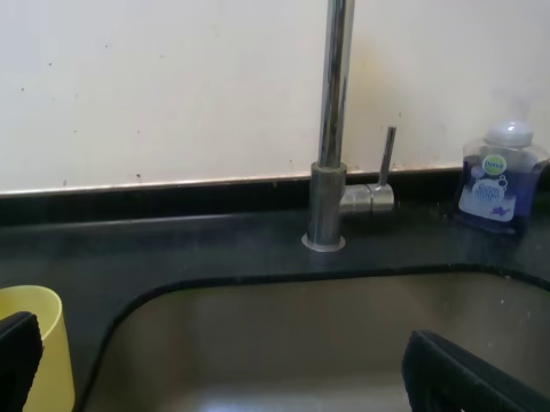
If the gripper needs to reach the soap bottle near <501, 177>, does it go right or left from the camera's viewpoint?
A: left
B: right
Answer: B
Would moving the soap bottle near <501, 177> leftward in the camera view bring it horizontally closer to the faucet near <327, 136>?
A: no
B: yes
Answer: B
